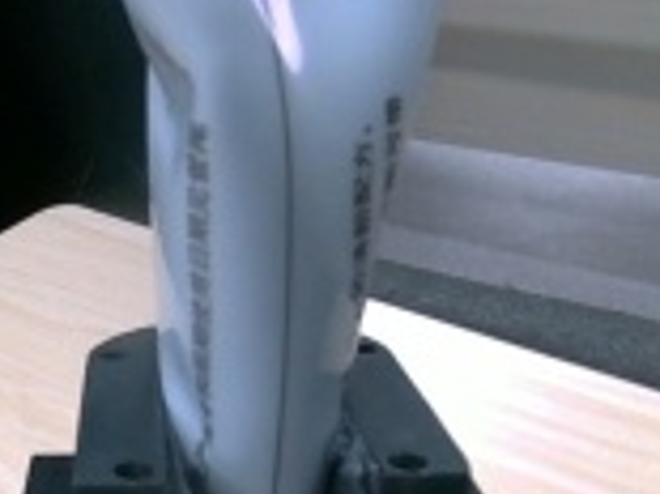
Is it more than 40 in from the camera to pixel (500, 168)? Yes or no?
Yes
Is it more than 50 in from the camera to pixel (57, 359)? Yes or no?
No
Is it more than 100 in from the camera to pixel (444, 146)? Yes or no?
No
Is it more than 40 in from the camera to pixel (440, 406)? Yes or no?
No
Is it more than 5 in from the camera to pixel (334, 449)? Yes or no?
No
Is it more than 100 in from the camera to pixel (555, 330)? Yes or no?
No
